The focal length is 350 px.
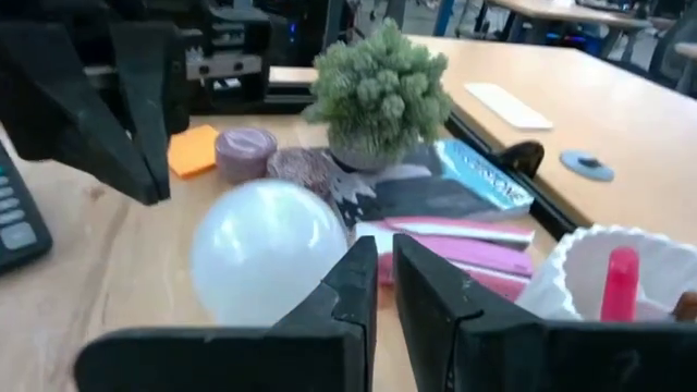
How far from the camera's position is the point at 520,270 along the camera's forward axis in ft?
0.939

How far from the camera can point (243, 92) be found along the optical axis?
0.761 ft

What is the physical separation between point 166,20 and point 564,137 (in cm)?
61.4

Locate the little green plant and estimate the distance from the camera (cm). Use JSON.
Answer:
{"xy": [380, 80], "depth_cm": 30.6}

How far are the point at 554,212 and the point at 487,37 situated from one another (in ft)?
12.602

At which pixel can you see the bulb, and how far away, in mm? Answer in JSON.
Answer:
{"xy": [267, 251], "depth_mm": 115}

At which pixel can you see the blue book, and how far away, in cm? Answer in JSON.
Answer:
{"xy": [478, 179], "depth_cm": 41.5}

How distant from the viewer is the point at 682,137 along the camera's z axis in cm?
66.4

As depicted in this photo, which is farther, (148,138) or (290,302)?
(148,138)

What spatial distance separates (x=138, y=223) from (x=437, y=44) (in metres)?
0.905

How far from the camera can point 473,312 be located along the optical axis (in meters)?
0.061

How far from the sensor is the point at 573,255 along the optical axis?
17.6 cm

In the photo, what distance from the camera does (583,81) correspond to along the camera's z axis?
0.874 meters

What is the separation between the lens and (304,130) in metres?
0.478

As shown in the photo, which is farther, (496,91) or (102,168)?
(496,91)

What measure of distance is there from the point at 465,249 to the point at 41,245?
12.79 inches

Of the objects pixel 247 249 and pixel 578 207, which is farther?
pixel 578 207

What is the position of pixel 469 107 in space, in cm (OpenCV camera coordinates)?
(21.6, -15.5, 63.5)

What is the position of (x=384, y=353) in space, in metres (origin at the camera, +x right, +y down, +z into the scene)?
(0.025, 0.110, 0.243)

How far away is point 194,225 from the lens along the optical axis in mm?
313
